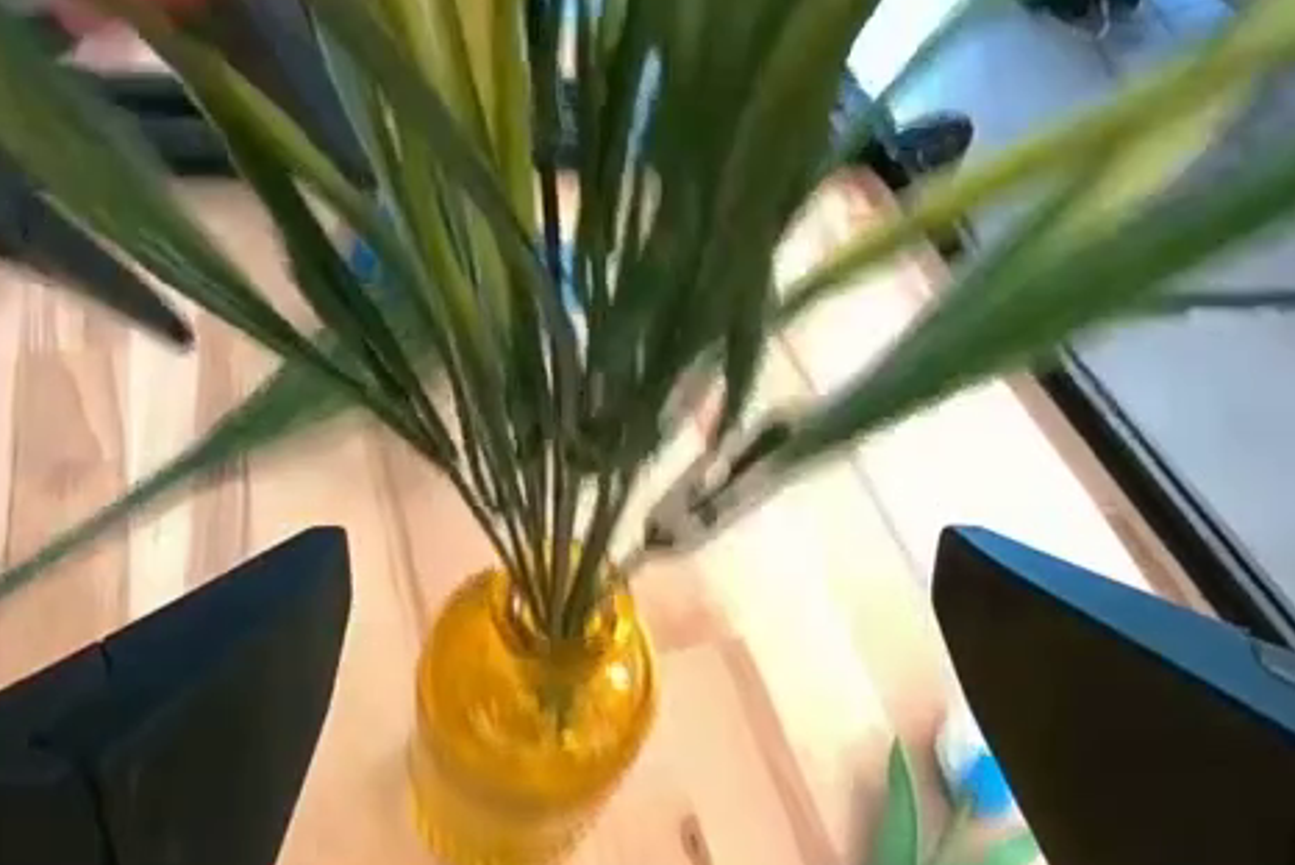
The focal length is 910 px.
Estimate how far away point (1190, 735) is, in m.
0.069
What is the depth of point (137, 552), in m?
0.331
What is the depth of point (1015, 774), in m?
0.091
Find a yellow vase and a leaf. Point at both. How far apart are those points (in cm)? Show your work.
Yellow vase: at (537, 705), depth: about 21.6 cm
Leaf: at (882, 860), depth: about 30.2 cm
Gap in the image plane: about 13.7 cm
Depth gap = 30.2 - 21.6 = 8.6 cm
Straight-line distance = sqrt(gap in the image plane^2 + depth gap^2) = sqrt(13.7^2 + 8.6^2) = 16.2 cm
